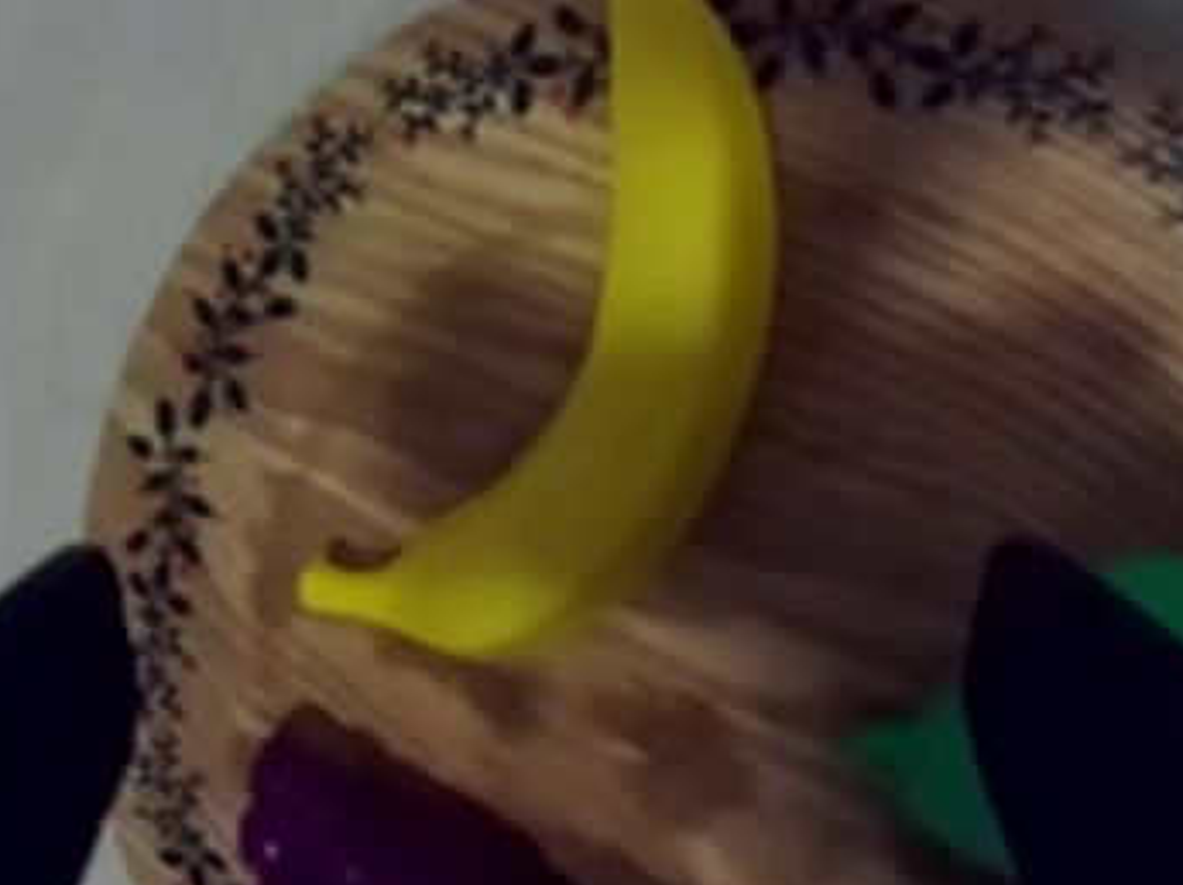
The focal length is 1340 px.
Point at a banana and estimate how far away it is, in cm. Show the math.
Position in the image: (546, 547)
Endpoints: (446, 650), (744, 74)
Apparent size = sqrt((744 - 446)**2 + (650 - 74)**2) = 649 px
Real size ~ 12.3 cm
Depth = focal length * real size / apparent size = 1340 * 12.3 / 649 = 25.4 cm
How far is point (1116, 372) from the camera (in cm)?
23.6
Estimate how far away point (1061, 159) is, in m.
0.237
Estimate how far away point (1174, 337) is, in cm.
23.1
